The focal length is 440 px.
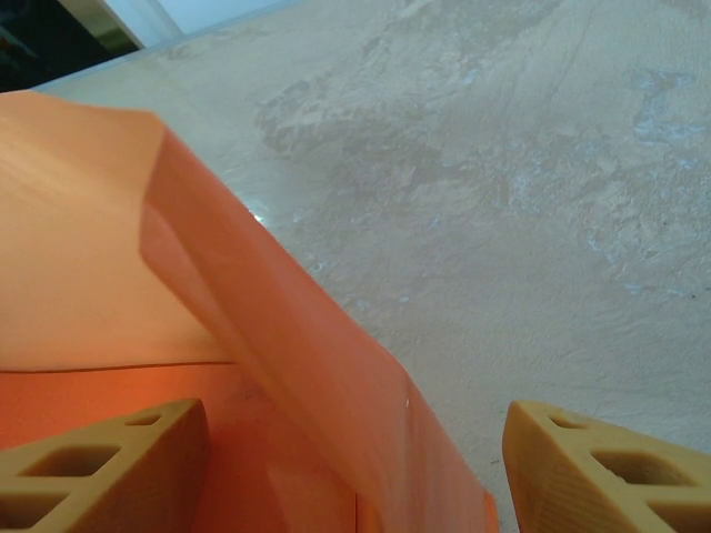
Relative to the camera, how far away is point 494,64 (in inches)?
11.99

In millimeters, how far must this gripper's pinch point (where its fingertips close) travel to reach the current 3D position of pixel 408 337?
152

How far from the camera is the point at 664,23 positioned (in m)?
0.270

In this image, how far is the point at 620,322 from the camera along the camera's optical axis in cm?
20.8

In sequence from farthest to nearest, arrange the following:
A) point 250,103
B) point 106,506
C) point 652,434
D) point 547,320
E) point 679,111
point 250,103 > point 679,111 > point 547,320 > point 652,434 > point 106,506

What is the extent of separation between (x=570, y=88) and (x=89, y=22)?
0.586m

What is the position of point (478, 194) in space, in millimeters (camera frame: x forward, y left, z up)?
(265, -76, 42)

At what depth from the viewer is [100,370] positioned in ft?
0.382

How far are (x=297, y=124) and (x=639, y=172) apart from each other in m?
0.239

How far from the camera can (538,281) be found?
0.230m

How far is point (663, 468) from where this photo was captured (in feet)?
0.222

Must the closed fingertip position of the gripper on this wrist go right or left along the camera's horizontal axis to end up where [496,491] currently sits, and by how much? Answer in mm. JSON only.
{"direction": "right", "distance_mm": 64}

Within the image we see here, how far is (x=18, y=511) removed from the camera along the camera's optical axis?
0.061m

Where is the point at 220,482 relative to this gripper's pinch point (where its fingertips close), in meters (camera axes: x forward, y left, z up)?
(0.002, 0.030, -0.014)

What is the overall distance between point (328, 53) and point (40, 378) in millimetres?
340

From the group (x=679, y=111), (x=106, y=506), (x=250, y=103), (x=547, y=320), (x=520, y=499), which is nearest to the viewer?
(x=106, y=506)

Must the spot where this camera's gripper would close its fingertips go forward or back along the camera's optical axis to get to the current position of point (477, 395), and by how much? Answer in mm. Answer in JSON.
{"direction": "forward", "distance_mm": 123}

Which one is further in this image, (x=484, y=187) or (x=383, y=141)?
(x=383, y=141)

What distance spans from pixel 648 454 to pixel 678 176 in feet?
0.702

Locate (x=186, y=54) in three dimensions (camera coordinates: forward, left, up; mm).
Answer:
(463, 178, 223)

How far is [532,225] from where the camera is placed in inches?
9.63

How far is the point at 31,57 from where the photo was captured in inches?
90.29

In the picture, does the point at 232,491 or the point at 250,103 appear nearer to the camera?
the point at 232,491

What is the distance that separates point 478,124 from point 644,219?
4.55 inches

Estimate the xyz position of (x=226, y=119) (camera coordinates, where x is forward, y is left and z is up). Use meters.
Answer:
(0.388, 0.113, 0.129)

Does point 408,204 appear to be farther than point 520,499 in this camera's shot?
Yes

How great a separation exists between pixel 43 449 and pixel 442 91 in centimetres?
30.7
